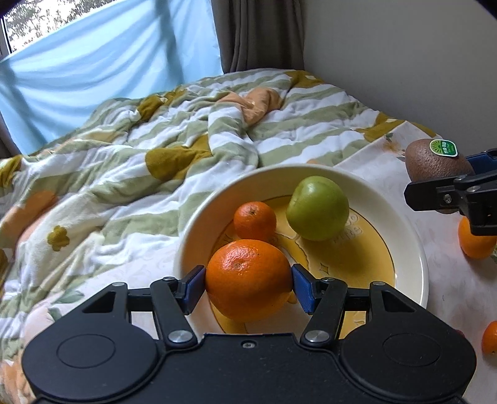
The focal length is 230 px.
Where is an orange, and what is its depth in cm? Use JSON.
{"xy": [248, 279], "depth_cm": 11.7}
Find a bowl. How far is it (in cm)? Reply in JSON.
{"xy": [198, 230], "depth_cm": 18.0}
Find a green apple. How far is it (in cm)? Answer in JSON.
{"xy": [316, 208], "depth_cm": 16.4}
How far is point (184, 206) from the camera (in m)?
0.420
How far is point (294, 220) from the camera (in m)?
0.172
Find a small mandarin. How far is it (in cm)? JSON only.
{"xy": [254, 220], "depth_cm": 17.8}
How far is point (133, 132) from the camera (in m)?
0.713
